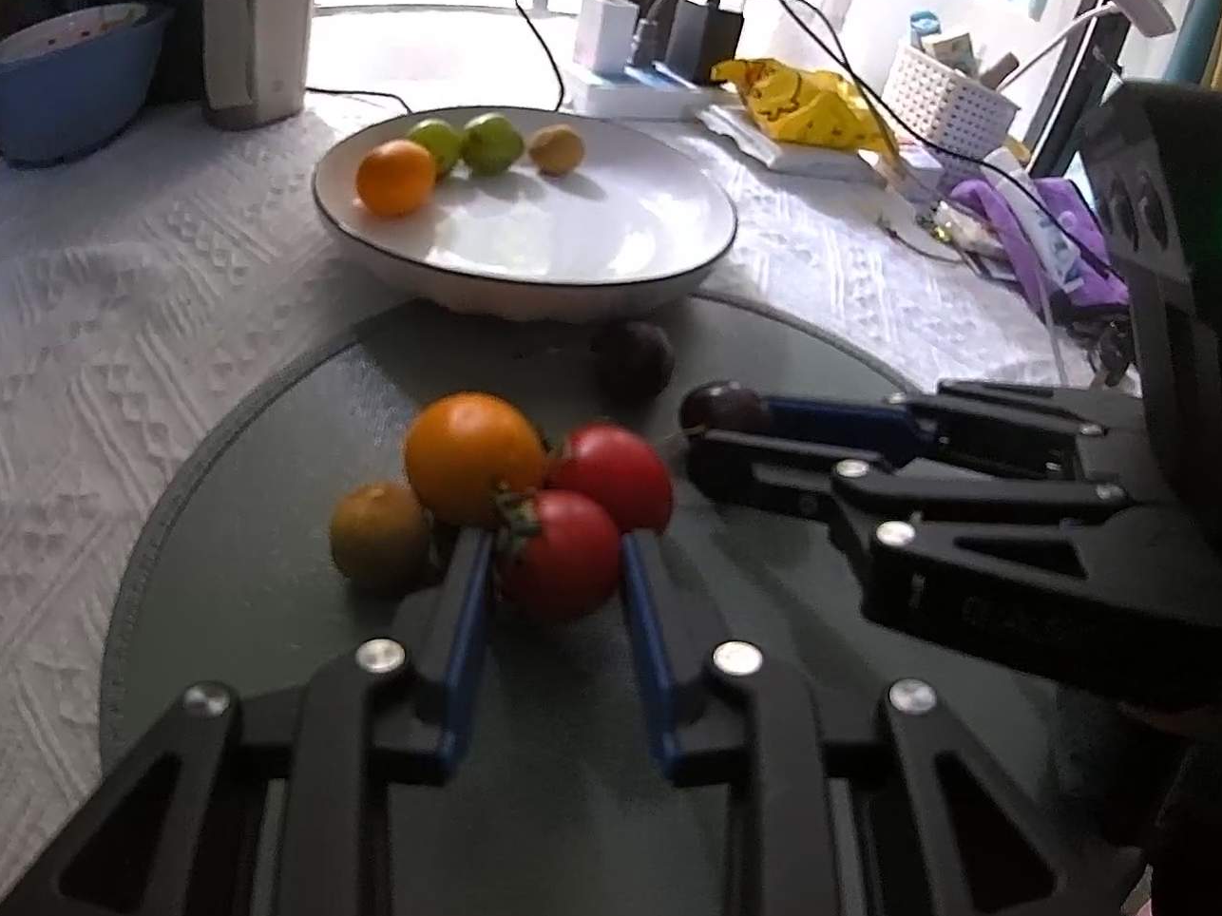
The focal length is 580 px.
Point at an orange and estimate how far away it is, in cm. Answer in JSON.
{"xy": [472, 456], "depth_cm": 12.4}
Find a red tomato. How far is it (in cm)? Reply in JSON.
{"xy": [558, 565], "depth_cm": 10.8}
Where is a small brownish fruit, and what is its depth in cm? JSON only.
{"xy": [379, 532], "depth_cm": 12.0}
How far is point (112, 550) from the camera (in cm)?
12.2
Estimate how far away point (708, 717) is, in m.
0.071
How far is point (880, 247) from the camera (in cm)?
31.1
